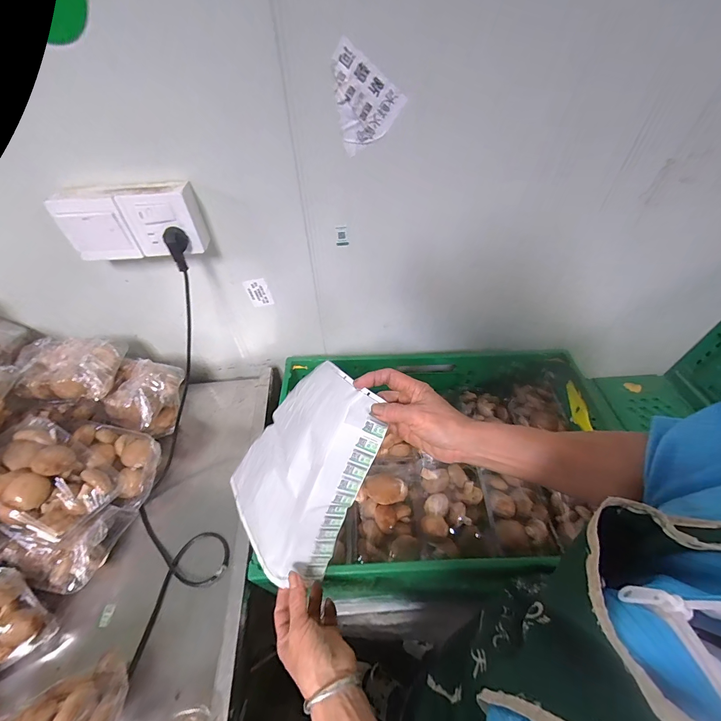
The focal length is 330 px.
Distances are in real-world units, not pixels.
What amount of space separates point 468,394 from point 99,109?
76.4 cm

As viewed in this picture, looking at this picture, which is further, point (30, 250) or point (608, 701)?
point (30, 250)

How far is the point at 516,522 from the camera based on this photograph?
0.561 m

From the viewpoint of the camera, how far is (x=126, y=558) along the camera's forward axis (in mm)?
527

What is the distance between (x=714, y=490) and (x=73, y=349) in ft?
2.591

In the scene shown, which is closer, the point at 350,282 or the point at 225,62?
the point at 225,62

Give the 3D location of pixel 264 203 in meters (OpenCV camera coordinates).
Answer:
(-0.141, -0.231, 0.488)

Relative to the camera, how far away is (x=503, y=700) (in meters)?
0.210

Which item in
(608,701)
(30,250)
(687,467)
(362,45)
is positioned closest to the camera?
(608,701)

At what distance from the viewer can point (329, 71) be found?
380 mm

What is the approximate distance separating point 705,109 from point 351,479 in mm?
693

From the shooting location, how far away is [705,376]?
0.829m

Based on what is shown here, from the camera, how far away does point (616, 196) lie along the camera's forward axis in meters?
0.561

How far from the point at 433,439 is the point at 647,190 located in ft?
1.916

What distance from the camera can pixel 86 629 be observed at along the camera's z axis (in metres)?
0.465

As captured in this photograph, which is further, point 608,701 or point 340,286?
point 340,286

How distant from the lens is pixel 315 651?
0.330 metres

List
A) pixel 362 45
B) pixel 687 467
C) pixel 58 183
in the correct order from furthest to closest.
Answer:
1. pixel 58 183
2. pixel 362 45
3. pixel 687 467

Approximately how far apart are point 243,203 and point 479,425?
17.41 inches

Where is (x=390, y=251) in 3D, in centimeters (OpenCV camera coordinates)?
(5.3, -18.9, 57.3)

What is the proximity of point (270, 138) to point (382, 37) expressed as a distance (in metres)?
0.173

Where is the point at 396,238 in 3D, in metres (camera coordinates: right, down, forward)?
(0.061, -0.206, 0.559)

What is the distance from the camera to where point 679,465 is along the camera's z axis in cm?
27.3
